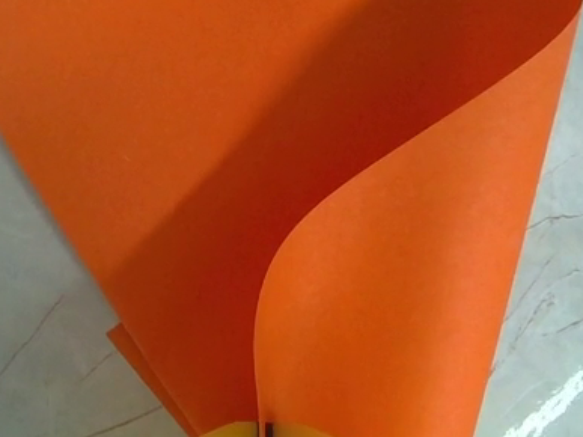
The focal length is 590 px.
Give the depth of point (512, 68) relative to the camera.
A: 6.8 centimetres
B: 11.2 centimetres
C: 4.1 centimetres
D: 2.5 centimetres
B

How much greater is the camera distance to point (528, 196) than to the orange paper @ (241, 97)?
A: 4.8 centimetres
B: 2.5 centimetres
B

How far does the camera sit from point (207, 401)?
A: 9.3 centimetres
B: 4.5 centimetres
A

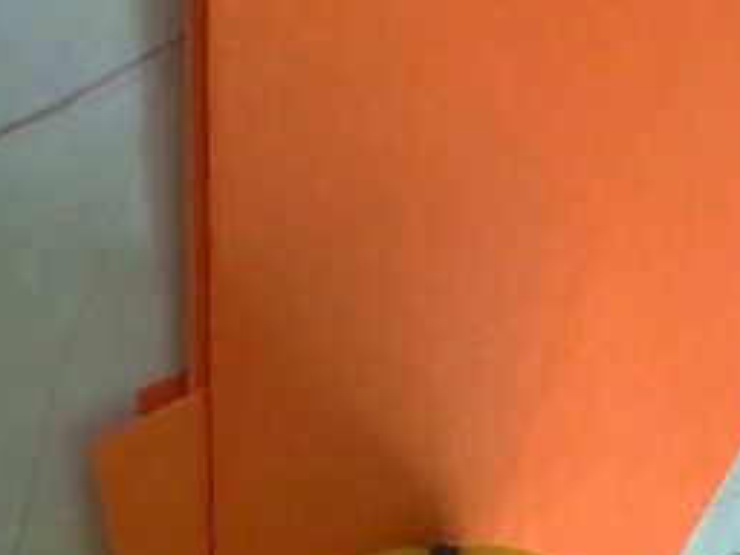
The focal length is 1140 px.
Give the depth of the paper @ (565, 4) relative to the camera.
A: 5.3 centimetres
B: 8.2 centimetres
B

How far does the camera sit from point (700, 50)?
A: 4.7 centimetres
B: 9.4 centimetres
C: 2.4 centimetres
D: 18.6 centimetres
B

